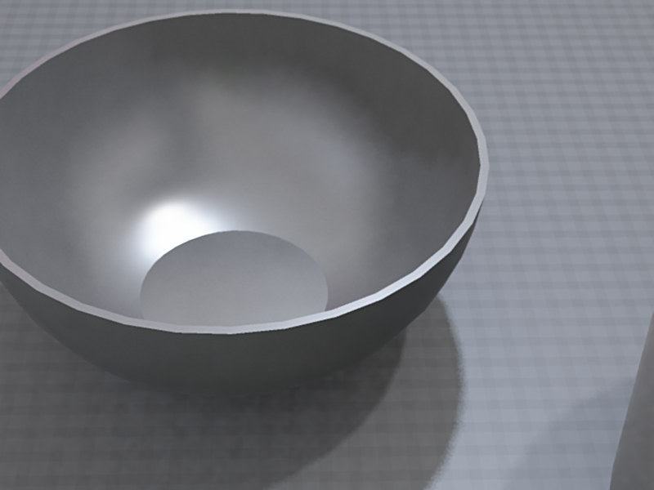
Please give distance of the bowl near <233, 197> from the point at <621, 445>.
My estimate is 20.1 cm.
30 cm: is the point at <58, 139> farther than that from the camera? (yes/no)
Yes.
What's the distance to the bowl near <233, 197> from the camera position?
Roughly 50.6 cm from the viewpoint.
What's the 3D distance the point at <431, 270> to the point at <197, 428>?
~11.0 cm
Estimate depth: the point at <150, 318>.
Roughly 45.9 cm from the viewpoint.
